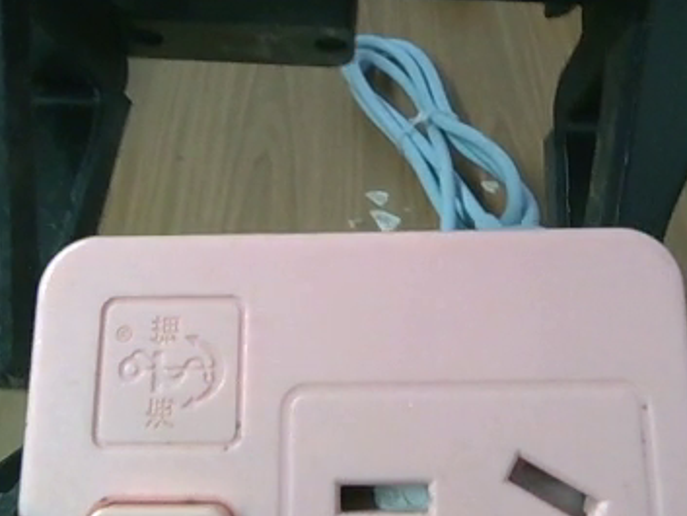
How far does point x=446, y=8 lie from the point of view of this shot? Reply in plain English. Relative to the camera, point x=446, y=8 sits at a depth of 493 millimeters.
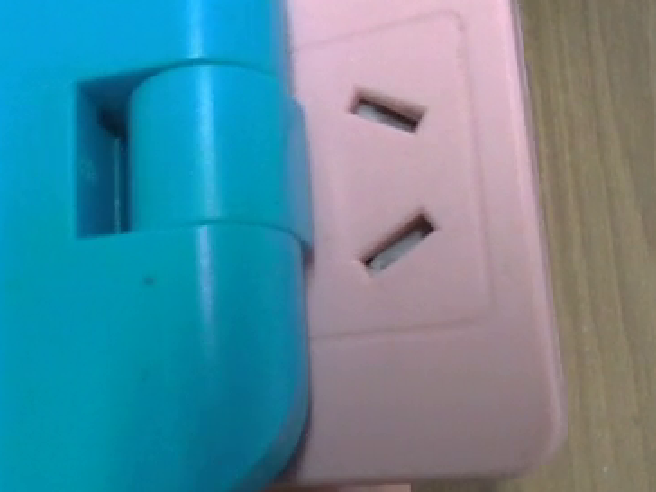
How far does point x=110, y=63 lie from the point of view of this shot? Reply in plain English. Relative to the camera, point x=110, y=63 sits at a depth of 63 millimeters.
